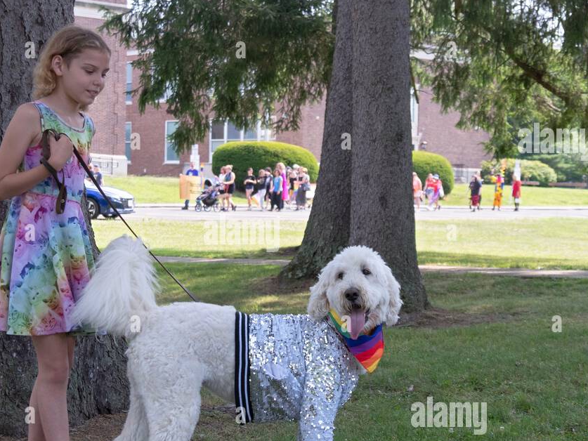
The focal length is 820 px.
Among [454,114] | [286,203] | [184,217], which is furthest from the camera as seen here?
[454,114]

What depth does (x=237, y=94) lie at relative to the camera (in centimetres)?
1368

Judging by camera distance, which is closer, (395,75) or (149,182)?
(395,75)

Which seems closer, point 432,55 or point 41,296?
point 41,296

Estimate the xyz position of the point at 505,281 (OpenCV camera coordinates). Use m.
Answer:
(3.10, 0.91, 12.17)

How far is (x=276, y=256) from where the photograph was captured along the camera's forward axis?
15824 millimetres

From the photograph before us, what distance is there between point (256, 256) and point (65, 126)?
12.3 m

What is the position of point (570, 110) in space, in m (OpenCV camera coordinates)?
(4.48, -1.78, 13.73)

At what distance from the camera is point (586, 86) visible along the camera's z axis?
44.9 ft

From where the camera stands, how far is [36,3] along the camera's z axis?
4839mm

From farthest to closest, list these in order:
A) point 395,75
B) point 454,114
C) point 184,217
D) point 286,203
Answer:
point 454,114
point 286,203
point 184,217
point 395,75

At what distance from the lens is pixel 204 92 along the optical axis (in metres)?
13.7

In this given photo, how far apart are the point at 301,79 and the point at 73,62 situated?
1112 centimetres

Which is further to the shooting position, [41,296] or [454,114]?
[454,114]

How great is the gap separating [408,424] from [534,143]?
34.7 ft

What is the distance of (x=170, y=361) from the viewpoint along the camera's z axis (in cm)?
359

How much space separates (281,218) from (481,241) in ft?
27.5

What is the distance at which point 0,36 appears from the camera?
472 cm

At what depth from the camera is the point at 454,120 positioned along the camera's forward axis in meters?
55.5

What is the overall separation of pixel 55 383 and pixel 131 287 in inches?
23.9

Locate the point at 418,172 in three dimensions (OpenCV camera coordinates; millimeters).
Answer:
(6462, -2489, 43305)

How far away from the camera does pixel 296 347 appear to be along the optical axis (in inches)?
148

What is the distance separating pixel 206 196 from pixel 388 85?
72.2 feet
